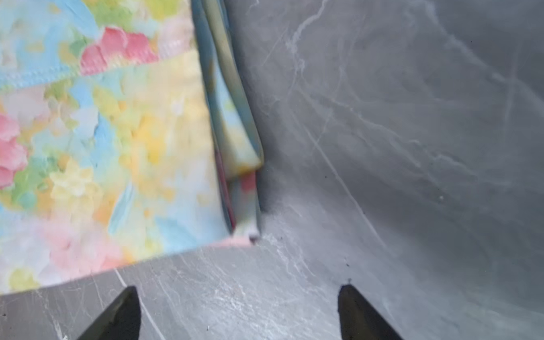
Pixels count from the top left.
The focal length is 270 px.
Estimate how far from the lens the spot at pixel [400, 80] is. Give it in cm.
13cm
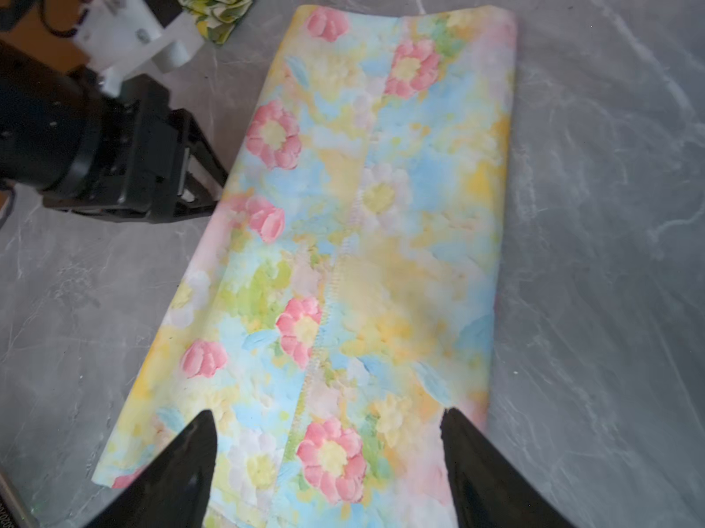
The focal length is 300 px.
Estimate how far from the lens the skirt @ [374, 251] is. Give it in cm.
21cm
